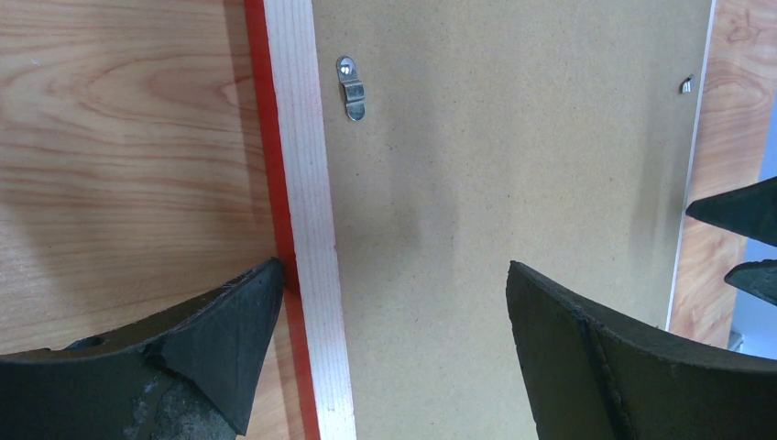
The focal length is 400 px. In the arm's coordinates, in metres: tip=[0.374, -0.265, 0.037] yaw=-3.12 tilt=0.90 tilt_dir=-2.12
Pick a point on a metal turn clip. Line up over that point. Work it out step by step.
Metal turn clip: at (351, 87)
Going straight down, the gripper lands at: (365, 258)
Gap right in the picture: about -0.009 m
Gap up in the picture: about 0.067 m
Picture right, in the arm's axes = (cos(yaw), sin(yaw)) = (cos(-3.12), sin(-3.12)) = (-1.000, -0.022)
Picture up, in the arm's axes = (-sin(yaw), cos(yaw)) = (0.022, -1.000)
Move = gap right * picture right + gap up * picture up = -0.009 * (-1.000, -0.022) + 0.067 * (0.022, -1.000) = (0.010, -0.067) m
Target = tip + move = (0.374, -0.265) + (0.010, -0.067) = (0.384, -0.332) m
Distance to move = sqrt(0.010^2 + (-0.067)^2) = 0.068 m
Lined up before moving (within 0.02 m)? 0.068 >= 0.02, so no
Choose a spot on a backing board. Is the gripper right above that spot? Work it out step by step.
Backing board: at (513, 137)
Going straight down, the gripper lands at: (365, 258)
Gap right in the picture: about 0.085 m
Gap up in the picture: about 0.052 m
Picture right, in the arm's axes = (cos(yaw), sin(yaw)) = (cos(-3.12), sin(-3.12)) = (-1.000, -0.022)
Picture up, in the arm's axes = (-sin(yaw), cos(yaw)) = (0.022, -1.000)
Move = gap right * picture right + gap up * picture up = 0.085 * (-1.000, -0.022) + 0.052 * (0.022, -1.000) = (-0.084, -0.054) m
Target = tip + move = (0.374, -0.265) + (-0.084, -0.054) = (0.290, -0.319) m
Distance to move = sqrt((-0.084)^2 + (-0.054)^2) = 0.100 m
Lined up (within 0.02 m)? 0.100 >= 0.02, so no
